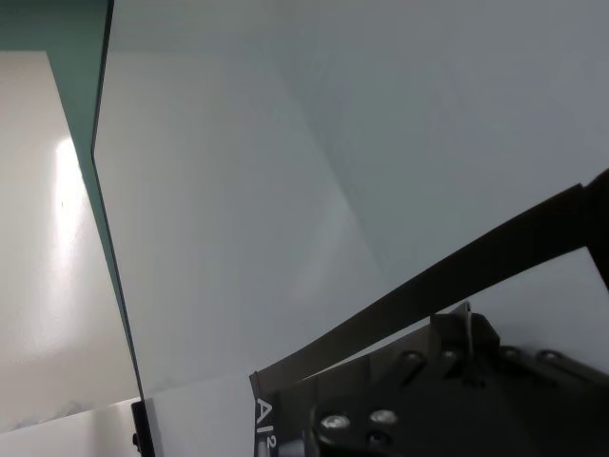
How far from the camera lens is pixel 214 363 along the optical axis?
18.56 inches

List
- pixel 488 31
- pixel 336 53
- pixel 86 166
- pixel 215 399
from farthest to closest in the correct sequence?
pixel 86 166
pixel 215 399
pixel 336 53
pixel 488 31

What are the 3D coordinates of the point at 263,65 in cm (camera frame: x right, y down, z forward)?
(-2.7, -9.3, 31.3)

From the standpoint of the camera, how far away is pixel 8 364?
1.126 m

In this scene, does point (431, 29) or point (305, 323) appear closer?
point (431, 29)

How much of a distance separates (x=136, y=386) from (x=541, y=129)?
3.895 ft

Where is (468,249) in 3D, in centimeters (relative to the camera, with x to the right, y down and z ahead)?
(5.2, 0.5, 19.5)

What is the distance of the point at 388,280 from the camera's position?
0.237m

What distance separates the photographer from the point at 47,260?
1.273 metres

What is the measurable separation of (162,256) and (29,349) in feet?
2.399

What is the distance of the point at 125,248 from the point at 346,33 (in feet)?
1.993

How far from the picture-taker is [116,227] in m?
0.806

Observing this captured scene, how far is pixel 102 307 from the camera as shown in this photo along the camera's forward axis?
4.147 feet

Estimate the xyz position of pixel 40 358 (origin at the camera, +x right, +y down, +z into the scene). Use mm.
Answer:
(-542, 243, 1156)

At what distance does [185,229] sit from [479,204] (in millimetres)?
349

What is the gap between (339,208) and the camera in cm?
26.4

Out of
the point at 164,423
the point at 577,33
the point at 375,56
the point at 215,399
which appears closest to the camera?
the point at 577,33

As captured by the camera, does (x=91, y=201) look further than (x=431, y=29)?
Yes

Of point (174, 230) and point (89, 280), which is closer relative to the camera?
point (174, 230)

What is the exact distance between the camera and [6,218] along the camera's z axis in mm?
1293

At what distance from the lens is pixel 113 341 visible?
4.060ft

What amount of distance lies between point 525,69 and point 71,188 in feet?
4.553

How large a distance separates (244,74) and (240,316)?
0.163m
